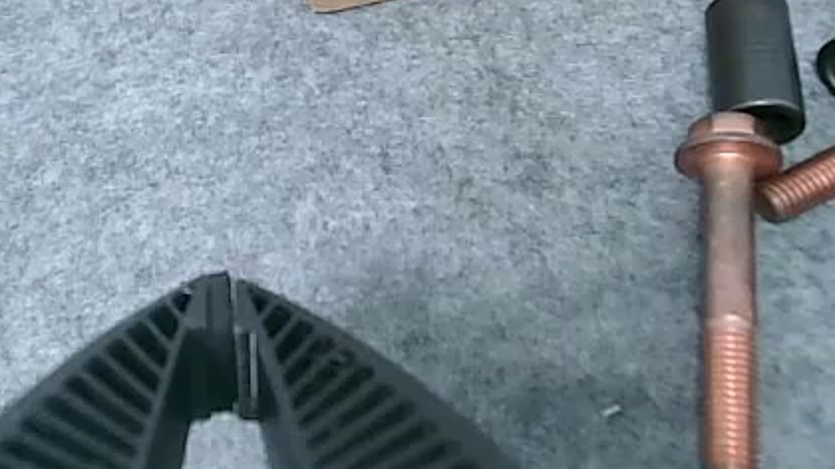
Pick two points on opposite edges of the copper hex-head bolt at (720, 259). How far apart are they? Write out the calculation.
Actual span ≈ 7.1 cm
Edges: (704, 465), (733, 114)
Span in pixels = √((733 - 704)² + (465 - 114)²) = 352 px
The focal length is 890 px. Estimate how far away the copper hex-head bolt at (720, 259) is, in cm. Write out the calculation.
Depth = focal length × actual span / span in pixels = 890 × 7.1 / 352 = 18.0 cm
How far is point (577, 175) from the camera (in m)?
0.205
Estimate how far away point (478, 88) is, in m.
0.223
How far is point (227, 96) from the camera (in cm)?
23.4
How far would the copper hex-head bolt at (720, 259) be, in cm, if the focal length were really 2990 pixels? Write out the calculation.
Depth = focal length × actual span / span in pixels = 2990 × 7.1 / 352 = 60.3 cm
